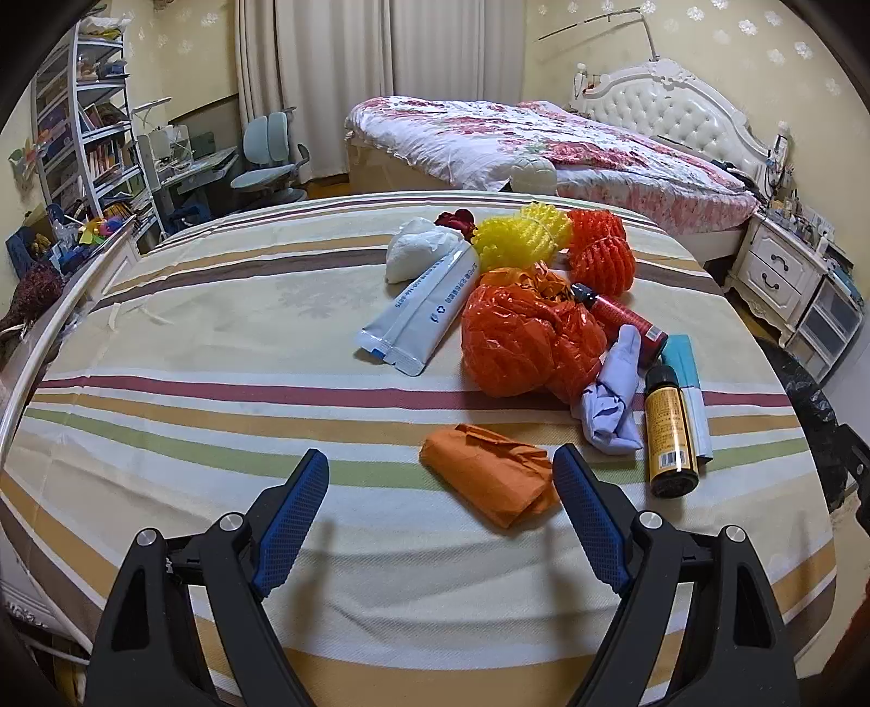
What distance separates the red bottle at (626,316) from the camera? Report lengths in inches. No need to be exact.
Around 7 in
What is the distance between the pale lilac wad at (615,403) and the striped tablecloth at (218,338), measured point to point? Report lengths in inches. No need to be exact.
Around 10 in
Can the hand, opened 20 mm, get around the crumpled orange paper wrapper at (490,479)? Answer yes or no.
No
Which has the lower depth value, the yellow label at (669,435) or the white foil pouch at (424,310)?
The yellow label
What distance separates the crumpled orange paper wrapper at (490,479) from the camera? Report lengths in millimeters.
Around 119 mm
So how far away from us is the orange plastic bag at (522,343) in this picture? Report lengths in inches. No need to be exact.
Around 5 in
